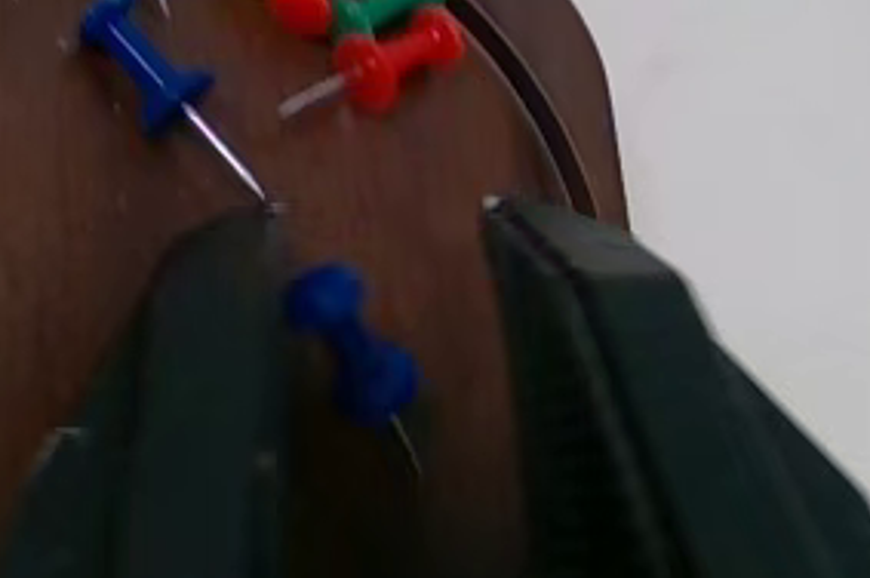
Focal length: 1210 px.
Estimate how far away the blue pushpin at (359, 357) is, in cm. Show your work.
True size ~ 1.8 cm
Edges: (302, 272), (408, 430)
Size in pixels = sqrt((408 - 302)**2 + (430 - 272)**2) = 190 px
Depth = focal length * true size / size in pixels = 1210 * 1.8 / 190 = 11.5 cm
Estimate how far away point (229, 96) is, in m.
0.124
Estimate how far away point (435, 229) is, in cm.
12.6
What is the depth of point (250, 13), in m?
0.129
